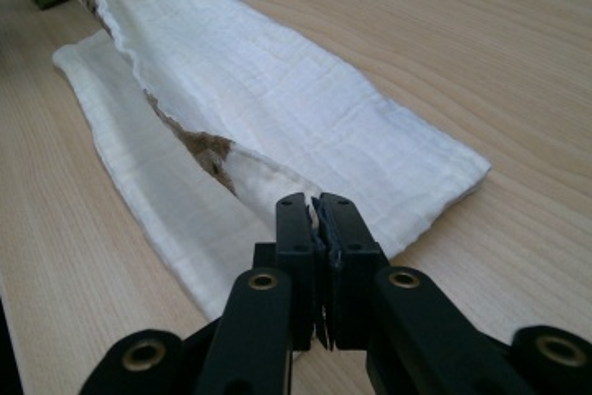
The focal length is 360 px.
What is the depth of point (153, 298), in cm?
15.5
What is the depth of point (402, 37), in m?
0.241
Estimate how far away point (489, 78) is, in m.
0.208
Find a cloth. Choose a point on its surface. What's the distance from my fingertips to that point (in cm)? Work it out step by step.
Where the fingertips would meet: pixel (310, 218), depth ≈ 11.2 cm
Cloth: pixel (237, 119), depth ≈ 20.9 cm
Ahead = object depth - fingertip depth = 20.9 - 11.2 = 9.7 cm
Right of the fingertips ≈ -3.5 cm
Down from the fingertips ≈ -5.2 cm
Straight-line distance = √(ahead² + right² + down²) = √(9.7² + (-3.5)² + (-5.2)²) = 11.5 cm
